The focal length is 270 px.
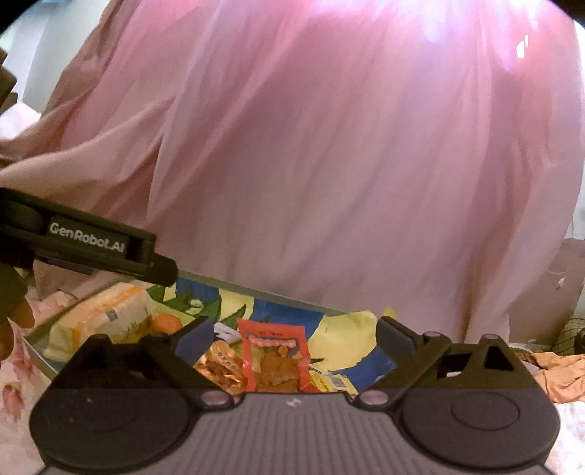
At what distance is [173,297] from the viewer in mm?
358

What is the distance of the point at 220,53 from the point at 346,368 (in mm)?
440

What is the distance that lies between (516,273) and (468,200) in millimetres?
165

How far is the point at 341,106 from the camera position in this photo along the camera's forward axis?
344 millimetres

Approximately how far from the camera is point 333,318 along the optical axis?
1.168 feet

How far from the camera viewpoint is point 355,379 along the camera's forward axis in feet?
0.87

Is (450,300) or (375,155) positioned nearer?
(375,155)

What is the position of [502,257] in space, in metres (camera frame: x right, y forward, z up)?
(0.367, 0.375, -0.007)

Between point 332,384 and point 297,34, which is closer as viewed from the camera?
point 332,384

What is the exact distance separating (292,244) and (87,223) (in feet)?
1.02

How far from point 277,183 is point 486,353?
363 mm

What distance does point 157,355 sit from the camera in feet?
0.24

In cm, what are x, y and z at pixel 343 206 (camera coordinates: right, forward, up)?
(6.7, 36.3, 6.4)

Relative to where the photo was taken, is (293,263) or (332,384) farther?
(293,263)

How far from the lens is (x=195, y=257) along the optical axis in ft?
1.39

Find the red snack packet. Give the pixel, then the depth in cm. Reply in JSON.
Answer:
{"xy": [274, 351], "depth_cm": 26.9}

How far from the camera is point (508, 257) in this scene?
0.37 meters

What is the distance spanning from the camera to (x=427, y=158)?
0.34 m
